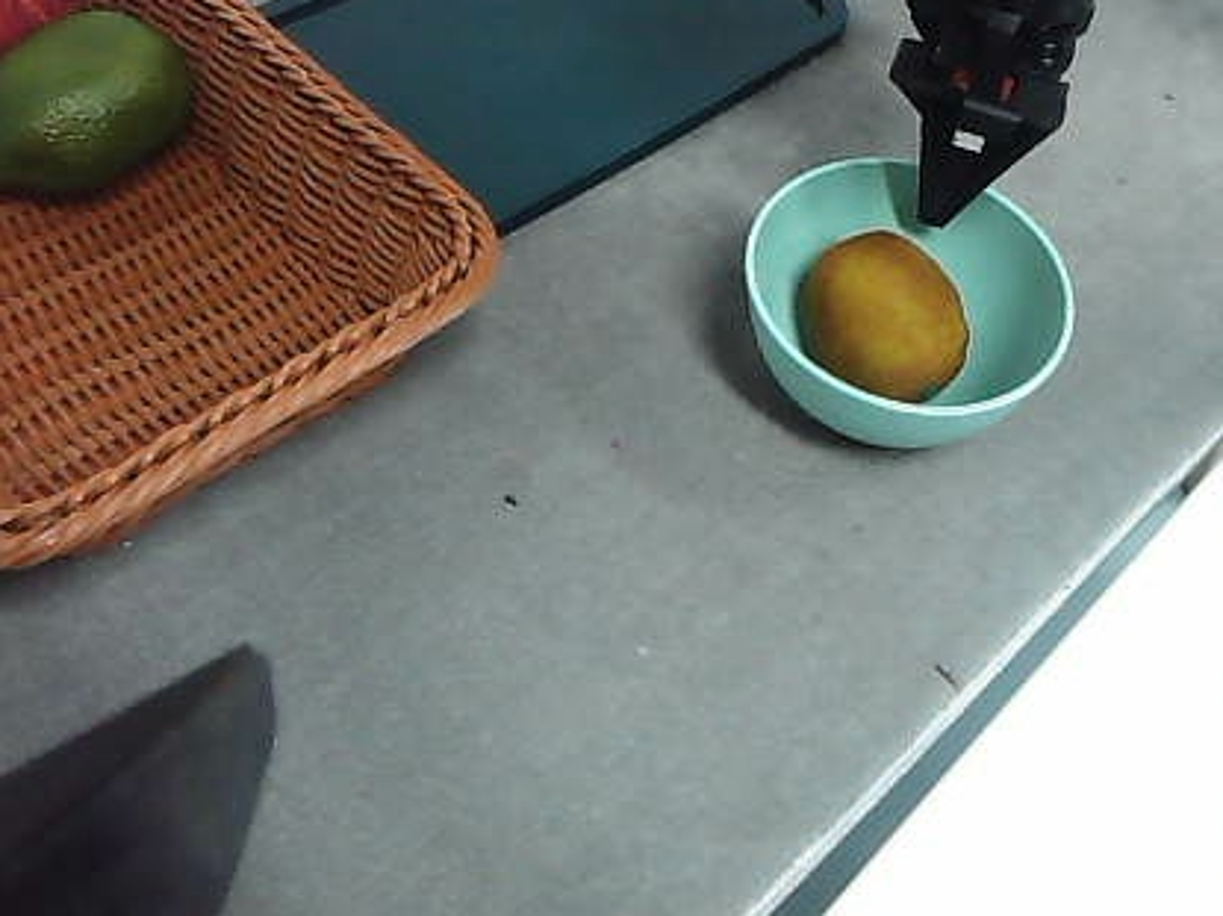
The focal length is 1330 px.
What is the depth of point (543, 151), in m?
0.565
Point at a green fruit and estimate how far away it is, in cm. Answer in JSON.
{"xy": [78, 104], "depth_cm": 46.4}
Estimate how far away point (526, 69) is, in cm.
59.6
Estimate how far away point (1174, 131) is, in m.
0.648
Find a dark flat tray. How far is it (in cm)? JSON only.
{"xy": [546, 27], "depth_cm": 61.6}
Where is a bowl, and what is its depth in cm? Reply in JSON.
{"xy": [1018, 354], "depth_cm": 49.2}
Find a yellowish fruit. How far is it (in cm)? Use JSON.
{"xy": [882, 310], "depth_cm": 48.3}
